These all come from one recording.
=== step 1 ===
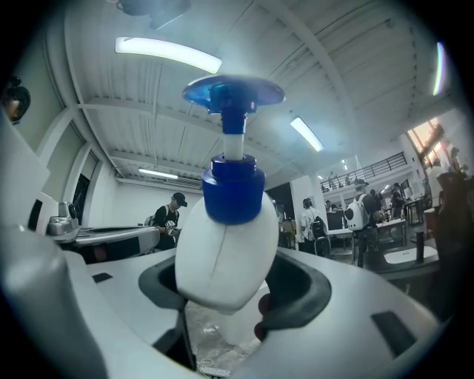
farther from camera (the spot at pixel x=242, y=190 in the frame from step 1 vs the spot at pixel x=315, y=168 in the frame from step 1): The spot at pixel x=315, y=168 in the frame from step 1.
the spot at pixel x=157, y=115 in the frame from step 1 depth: 133 centimetres.
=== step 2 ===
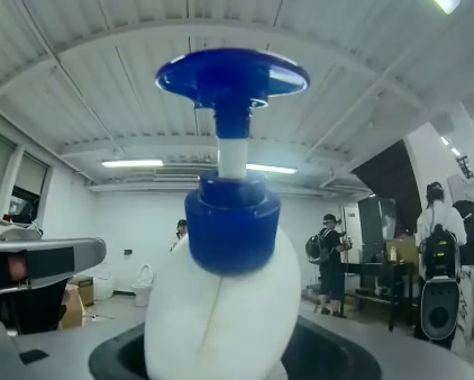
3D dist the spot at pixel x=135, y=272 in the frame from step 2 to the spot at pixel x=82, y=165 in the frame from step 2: 264 centimetres.
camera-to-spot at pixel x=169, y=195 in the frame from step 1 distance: 398 centimetres.
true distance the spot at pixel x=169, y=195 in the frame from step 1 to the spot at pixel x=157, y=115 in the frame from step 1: 327 centimetres.
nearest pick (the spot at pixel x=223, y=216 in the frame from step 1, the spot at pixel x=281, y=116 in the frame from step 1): The spot at pixel x=223, y=216 in the frame from step 1.
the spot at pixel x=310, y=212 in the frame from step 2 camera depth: 420 centimetres.
